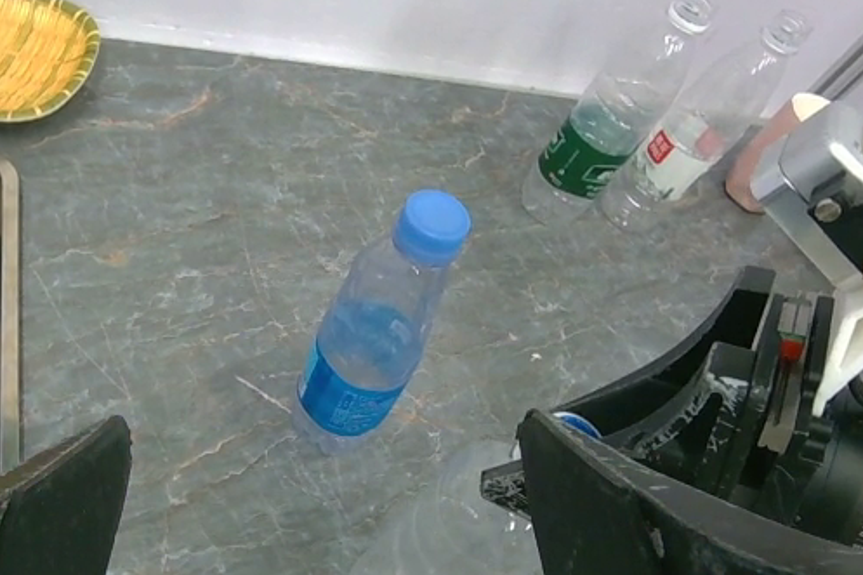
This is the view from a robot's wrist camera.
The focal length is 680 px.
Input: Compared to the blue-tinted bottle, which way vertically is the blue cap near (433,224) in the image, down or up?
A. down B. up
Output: B. up
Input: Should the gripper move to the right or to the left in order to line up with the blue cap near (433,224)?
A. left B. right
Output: B. right
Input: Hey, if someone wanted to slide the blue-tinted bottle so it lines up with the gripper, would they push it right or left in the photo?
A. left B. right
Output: A. left
